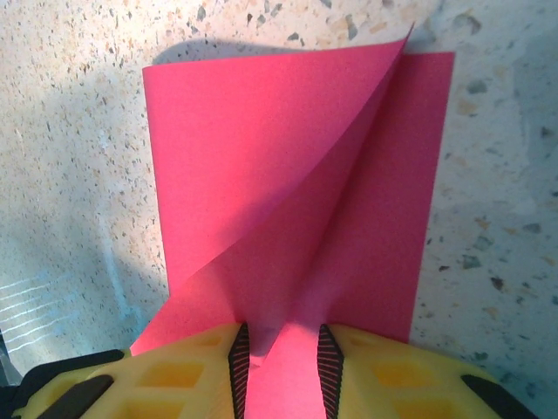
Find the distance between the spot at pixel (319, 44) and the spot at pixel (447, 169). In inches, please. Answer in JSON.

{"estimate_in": 1.5}

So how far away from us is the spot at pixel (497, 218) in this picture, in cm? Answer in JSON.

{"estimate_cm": 6.1}

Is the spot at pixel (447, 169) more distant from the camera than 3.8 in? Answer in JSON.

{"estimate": false}

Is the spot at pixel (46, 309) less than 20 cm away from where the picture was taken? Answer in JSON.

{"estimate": false}

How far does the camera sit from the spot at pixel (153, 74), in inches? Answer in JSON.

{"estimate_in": 4.5}

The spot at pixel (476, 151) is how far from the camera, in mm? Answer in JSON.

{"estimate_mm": 60}

